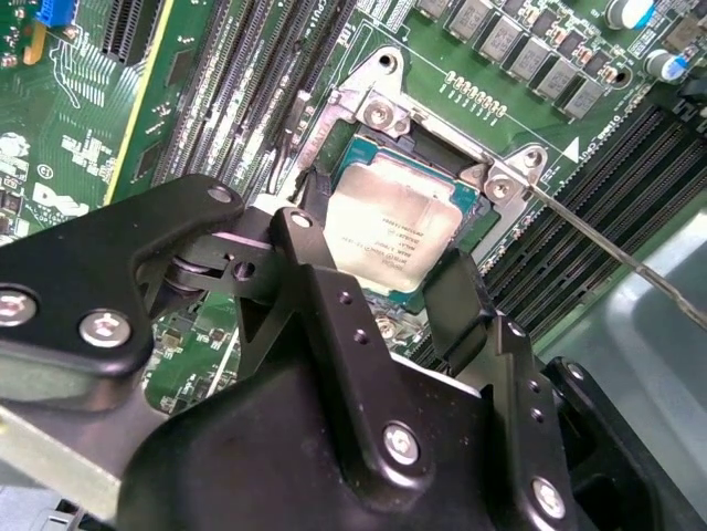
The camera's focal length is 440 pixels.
- measured depth of the spot at x=109, y=129: 142 millimeters.
- straight-line distance the spot at x=179, y=168 to the spot at x=434, y=273: 96 millimeters.
- point-to-point distance the spot at x=467, y=106–the spot at x=603, y=240: 57 millimeters.
- the spot at x=639, y=426 depth estimate: 140 millimeters.
- the spot at x=179, y=168 depth (from camera): 145 millimeters.
- the spot at x=434, y=273 distance from lens: 161 millimeters.
- Euclidean the spot at x=109, y=129–the spot at x=128, y=399: 109 millimeters.
